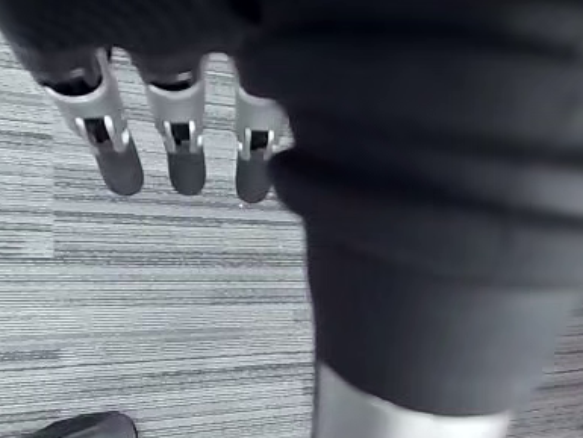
Find the distance between the surface at (188,319) and the surface at (303,38).
(A) 0.58 meters
(B) 0.88 meters
=> A
Where along the depth axis is the surface at (303,38), counting from the camera?
(A) 0.02 meters
(B) 0.03 meters
(C) 0.05 meters
=> C
Does the gap between the lens and the surface at (346,152) exceed 0.03 meters?
(A) No
(B) Yes
=> B
Work out how far the surface at (188,319) is from the camera's viewpoint.
(A) 0.06 meters
(B) 0.59 meters
(C) 0.13 meters
(D) 0.28 meters
=> B
How far away from the viewer does the surface at (291,256) sit?
(A) 1.14 meters
(B) 0.68 meters
=> B
